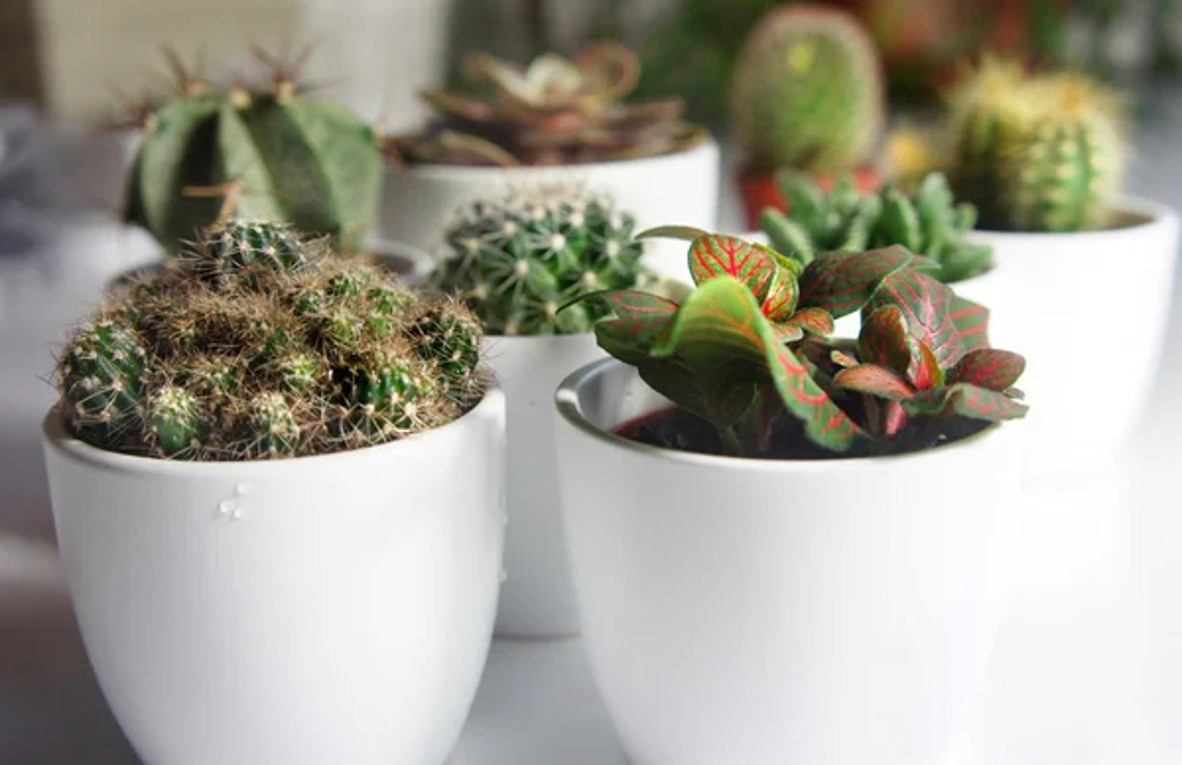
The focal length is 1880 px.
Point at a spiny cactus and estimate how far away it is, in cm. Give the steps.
Location: (266, 355)
Edges: (58, 367), (479, 344)
Apparent span = √((479 - 58)² + (367 - 344)²) = 422 px
Real span ≈ 7.8 cm
Depth = focal length · real span / apparent span = 1880 · 7.8 / 422 = 34.7 cm
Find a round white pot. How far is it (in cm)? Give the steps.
Location: (625, 180)
Edges: (385, 200), (716, 196)
Apparent span = √((716 - 385)² + (200 - 196)²) = 331 px
Real span ≈ 9.0 cm
Depth = focal length · real span / apparent span = 1880 · 9.0 / 331 = 51.1 cm
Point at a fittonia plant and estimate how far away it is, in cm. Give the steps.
Location: (800, 357)
Edges: (580, 298), (1017, 377)
Apparent span = √((1017 - 580)² + (377 - 298)²) = 444 px
Real span ≈ 8.2 cm
Depth = focal length · real span / apparent span = 1880 · 8.2 / 444 = 34.7 cm
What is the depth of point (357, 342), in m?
0.347
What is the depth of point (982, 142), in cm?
55.7
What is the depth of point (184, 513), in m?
0.329
